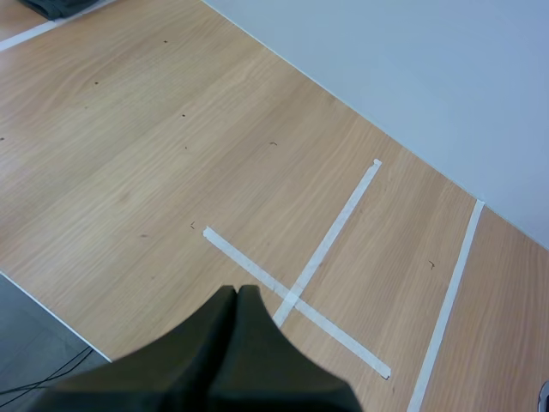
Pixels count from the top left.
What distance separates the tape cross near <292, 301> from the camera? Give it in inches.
13.8
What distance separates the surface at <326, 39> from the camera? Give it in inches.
17.9
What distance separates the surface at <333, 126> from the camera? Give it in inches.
19.0
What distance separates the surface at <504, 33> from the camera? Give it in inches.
13.5
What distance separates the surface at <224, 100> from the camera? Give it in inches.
17.6
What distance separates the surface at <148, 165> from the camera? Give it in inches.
14.7
